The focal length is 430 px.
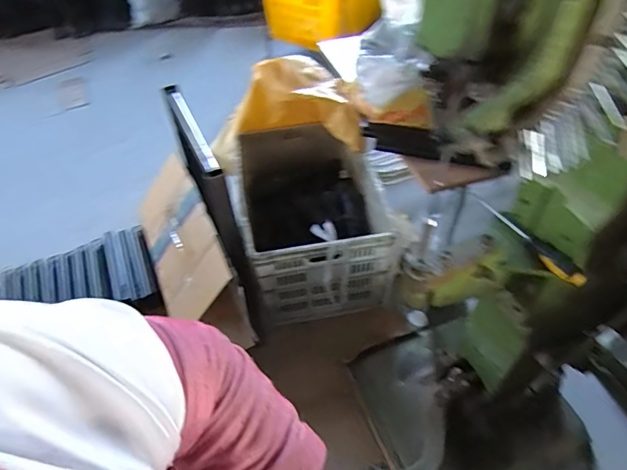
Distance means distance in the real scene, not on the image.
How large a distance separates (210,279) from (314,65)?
0.97 metres

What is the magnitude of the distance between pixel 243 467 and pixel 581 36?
1.271ft

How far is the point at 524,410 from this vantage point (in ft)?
3.74

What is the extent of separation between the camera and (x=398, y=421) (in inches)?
54.15

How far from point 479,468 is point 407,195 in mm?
1012

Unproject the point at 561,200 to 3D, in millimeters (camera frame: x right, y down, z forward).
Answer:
(410, -57, 718)

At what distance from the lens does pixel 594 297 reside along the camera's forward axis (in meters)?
0.82

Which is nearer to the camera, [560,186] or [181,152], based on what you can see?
[560,186]

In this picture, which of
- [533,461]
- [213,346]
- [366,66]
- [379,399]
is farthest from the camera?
[379,399]

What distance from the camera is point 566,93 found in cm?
33.6

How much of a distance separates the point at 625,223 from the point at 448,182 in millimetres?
365

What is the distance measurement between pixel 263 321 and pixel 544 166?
1.26 meters

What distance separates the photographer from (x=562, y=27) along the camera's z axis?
29.7 centimetres

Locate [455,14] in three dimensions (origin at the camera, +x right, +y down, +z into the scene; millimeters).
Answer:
(125, -195, 380)

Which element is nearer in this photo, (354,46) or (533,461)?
(533,461)

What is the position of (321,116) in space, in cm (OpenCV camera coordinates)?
(2.9, -44.3, 160.7)

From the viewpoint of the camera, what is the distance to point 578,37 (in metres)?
0.30

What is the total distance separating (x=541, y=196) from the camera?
75.3 centimetres

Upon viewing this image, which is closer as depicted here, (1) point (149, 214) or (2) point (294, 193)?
(1) point (149, 214)

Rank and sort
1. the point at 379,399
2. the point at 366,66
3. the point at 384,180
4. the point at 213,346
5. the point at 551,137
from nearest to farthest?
the point at 213,346 < the point at 551,137 < the point at 366,66 < the point at 379,399 < the point at 384,180

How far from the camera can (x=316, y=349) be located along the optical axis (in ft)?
5.18

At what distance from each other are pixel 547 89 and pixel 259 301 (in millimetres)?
1234

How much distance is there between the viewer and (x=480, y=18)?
0.36m
